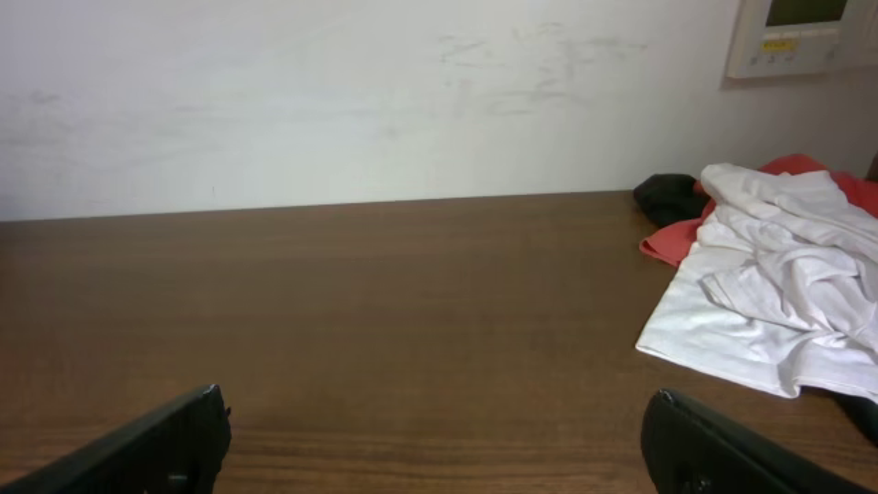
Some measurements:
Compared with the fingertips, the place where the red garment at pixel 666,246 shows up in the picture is higher.
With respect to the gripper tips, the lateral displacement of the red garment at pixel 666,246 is 236mm right.
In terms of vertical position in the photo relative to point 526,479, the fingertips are further up.
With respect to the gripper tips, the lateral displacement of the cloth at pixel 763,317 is 261mm right.
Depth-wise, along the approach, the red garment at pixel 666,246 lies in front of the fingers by 346mm.
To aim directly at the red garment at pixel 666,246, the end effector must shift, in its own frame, down.
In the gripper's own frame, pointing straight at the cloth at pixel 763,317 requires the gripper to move down.
